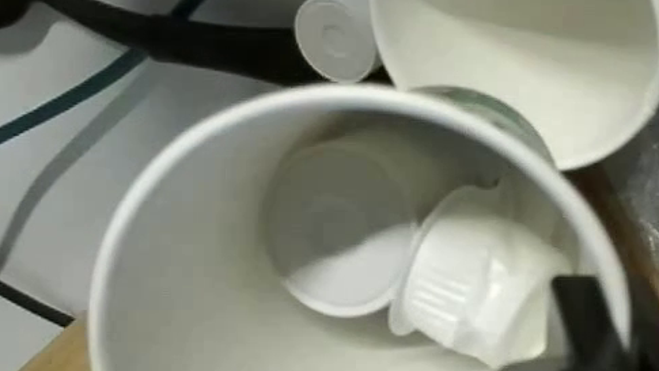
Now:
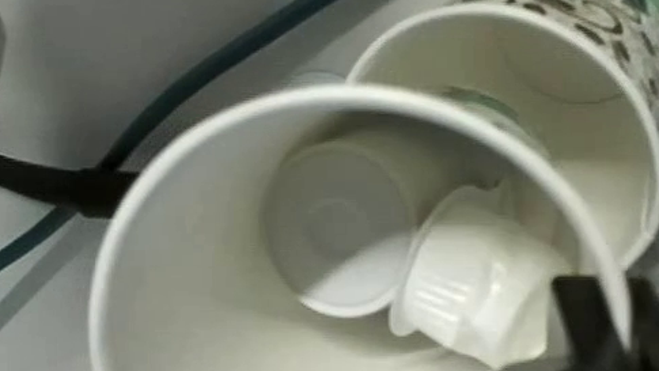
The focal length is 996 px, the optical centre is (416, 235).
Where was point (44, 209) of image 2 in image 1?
[119, 50]
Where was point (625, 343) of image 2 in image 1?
on the gripper
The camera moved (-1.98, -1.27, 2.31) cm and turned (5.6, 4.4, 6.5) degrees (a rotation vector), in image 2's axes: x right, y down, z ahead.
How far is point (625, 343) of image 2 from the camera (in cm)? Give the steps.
Same point in image 1: it moves with the camera, so can't triangulate
Depth by eye: about 14.7 cm
